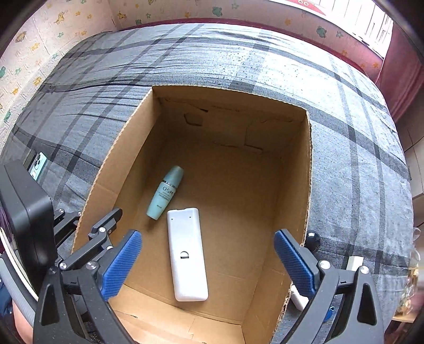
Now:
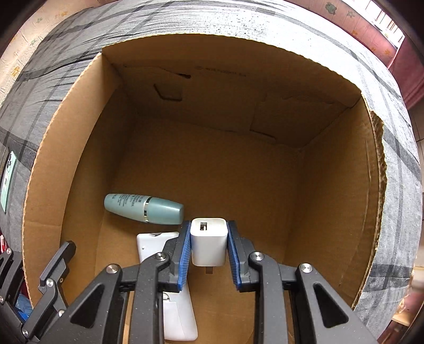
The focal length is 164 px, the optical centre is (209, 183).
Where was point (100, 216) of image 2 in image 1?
[137, 202]
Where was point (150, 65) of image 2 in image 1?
[183, 102]
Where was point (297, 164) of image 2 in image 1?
[278, 167]
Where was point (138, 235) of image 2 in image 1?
[168, 211]
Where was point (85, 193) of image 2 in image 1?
[132, 181]
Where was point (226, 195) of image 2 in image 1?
[229, 186]
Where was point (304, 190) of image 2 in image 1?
[283, 182]
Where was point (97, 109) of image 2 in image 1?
[148, 126]
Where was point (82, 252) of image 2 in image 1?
[120, 226]
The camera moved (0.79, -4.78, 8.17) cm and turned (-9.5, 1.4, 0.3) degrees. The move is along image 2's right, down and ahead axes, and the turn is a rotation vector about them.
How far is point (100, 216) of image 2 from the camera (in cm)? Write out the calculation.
Same point in image 1: (137, 202)
Lens distortion: too large to triangulate
Depth by eye: about 16.1 cm
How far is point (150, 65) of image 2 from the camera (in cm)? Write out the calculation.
Same point in image 1: (183, 102)
Lens distortion: too large to triangulate
Depth by eye: about 10.5 cm
